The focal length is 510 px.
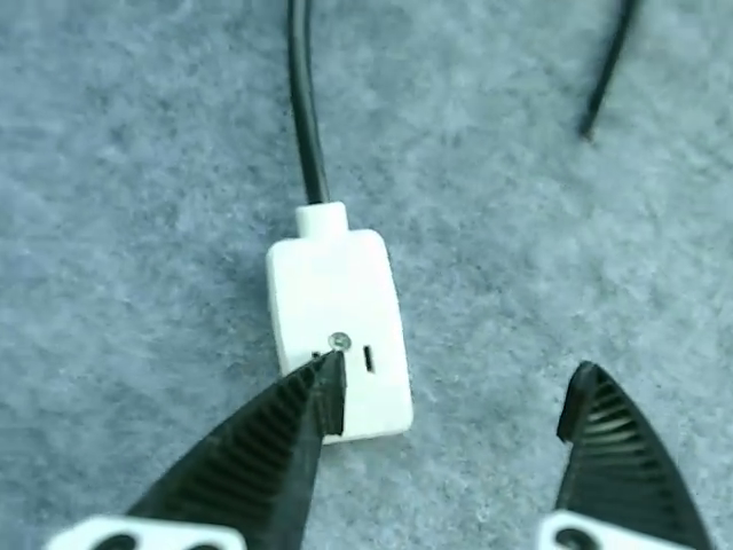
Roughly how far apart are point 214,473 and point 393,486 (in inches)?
3.62

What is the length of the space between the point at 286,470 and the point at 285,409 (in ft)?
0.052

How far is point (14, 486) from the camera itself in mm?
154

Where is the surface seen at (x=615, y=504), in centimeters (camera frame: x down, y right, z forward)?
(3.7, 3.8, 8.3)

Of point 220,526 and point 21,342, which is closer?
point 220,526

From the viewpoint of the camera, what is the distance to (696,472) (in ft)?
0.573

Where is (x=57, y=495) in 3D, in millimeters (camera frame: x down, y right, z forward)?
(66, -97, 156)

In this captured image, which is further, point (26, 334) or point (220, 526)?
point (26, 334)

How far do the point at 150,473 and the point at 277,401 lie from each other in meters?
0.078

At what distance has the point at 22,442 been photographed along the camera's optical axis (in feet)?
0.503

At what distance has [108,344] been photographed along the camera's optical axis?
6.00 inches

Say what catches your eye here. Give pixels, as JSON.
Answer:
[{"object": "black cord", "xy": [304, 103]}]

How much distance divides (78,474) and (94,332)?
0.044 metres

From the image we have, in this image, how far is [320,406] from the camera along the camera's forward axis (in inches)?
4.51

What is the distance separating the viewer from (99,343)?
0.499ft

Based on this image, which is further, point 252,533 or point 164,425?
point 164,425

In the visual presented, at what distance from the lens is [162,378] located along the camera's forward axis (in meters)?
0.155

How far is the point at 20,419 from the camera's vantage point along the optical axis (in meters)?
0.152
